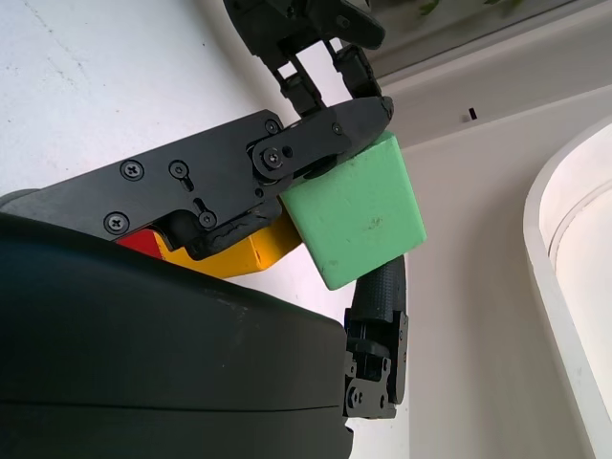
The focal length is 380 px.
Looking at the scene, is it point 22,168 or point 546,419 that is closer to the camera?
point 22,168

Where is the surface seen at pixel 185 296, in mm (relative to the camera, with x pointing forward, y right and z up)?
(62, -21, -11)

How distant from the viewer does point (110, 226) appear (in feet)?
0.23

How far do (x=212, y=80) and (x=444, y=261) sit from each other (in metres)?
0.68

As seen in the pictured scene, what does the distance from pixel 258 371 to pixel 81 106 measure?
0.21 metres

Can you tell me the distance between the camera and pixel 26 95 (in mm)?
186

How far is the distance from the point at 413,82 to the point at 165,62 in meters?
1.68

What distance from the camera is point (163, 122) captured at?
0.27 m

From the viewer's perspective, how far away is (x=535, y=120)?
1.03m

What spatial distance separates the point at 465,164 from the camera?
1.02 m

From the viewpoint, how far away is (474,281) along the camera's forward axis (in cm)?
79.2

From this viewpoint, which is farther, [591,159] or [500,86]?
[500,86]

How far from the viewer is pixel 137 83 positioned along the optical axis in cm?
25.0

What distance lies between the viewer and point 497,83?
4.923 ft

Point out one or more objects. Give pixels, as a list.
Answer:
- green cube [359, 220]

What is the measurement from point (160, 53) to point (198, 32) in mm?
58

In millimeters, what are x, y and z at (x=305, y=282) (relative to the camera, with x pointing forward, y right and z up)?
(424, -9, -58)

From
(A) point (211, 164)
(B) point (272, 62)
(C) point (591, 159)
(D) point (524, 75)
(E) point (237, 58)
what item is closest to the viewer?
(A) point (211, 164)
